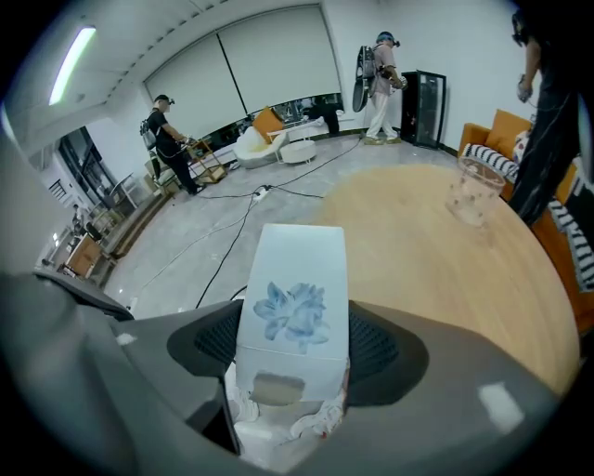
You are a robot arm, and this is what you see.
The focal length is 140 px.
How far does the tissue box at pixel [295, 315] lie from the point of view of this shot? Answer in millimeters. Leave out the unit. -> 74
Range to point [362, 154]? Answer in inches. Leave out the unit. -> 57.3
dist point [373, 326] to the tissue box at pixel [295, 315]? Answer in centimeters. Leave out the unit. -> 4.2
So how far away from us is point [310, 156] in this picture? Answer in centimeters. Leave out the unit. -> 155.9
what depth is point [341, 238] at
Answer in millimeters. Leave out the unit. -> 98
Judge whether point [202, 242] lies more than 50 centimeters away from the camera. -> Yes
